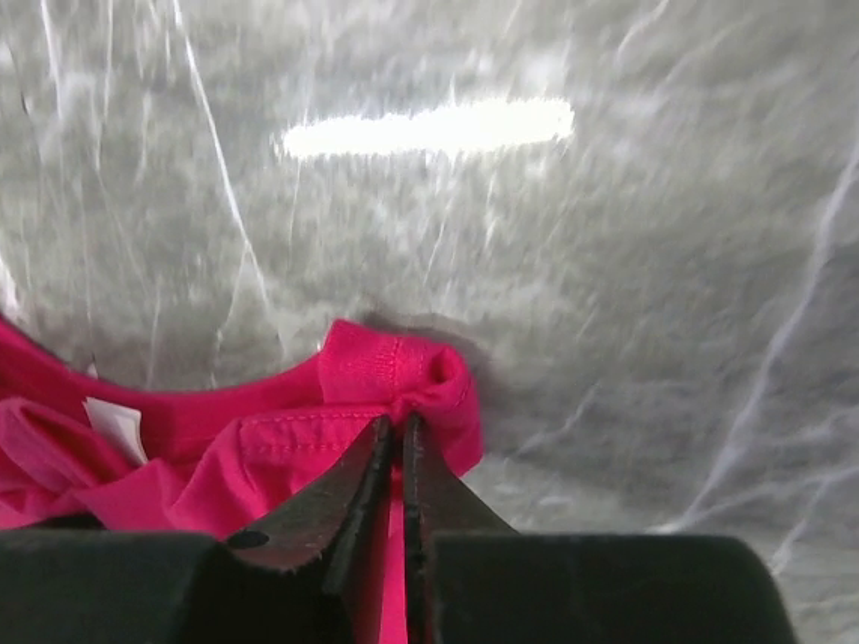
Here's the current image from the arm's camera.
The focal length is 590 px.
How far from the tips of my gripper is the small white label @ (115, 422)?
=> 11.0 cm.
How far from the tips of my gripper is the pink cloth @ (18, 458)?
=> 15.3 cm.
